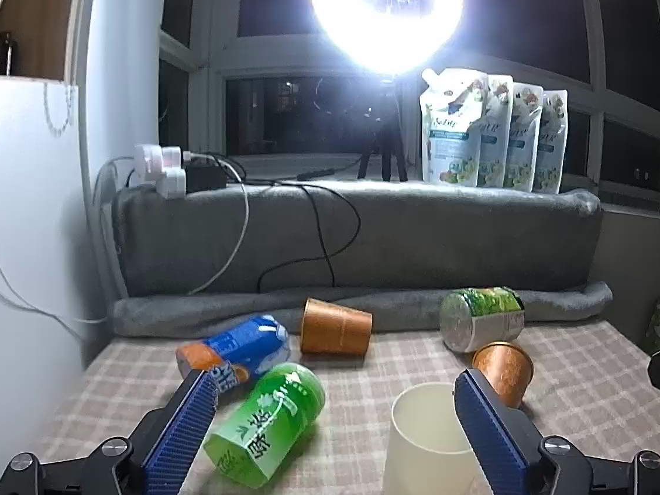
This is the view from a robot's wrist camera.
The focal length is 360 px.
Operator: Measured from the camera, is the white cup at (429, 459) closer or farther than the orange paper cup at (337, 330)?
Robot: closer
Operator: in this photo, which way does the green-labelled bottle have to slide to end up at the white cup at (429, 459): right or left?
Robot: right
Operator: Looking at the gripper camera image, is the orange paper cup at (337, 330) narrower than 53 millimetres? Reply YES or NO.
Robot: NO
